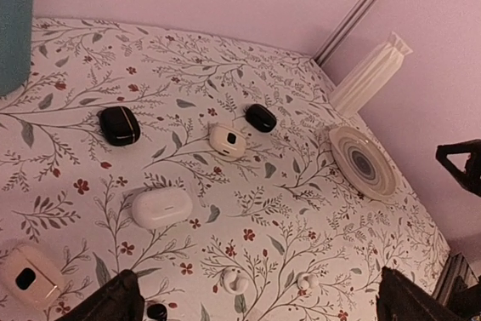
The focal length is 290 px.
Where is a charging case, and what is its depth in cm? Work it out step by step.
Location: (158, 208)
Endpoints: (157, 189), (166, 225)
Apparent span = √((166 − 157)² + (225 − 189)²) = 37 px
True span ≈ 3.7 cm
Depth = focal length × true span / apparent span = 290 × 3.7 / 37 = 29.0 cm
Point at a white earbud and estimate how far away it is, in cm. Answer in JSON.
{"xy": [236, 284], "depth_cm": 27.8}
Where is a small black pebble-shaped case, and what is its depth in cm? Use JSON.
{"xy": [121, 129], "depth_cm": 30.2}
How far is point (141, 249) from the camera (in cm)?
25.4
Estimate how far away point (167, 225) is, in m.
0.29
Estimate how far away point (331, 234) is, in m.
0.41
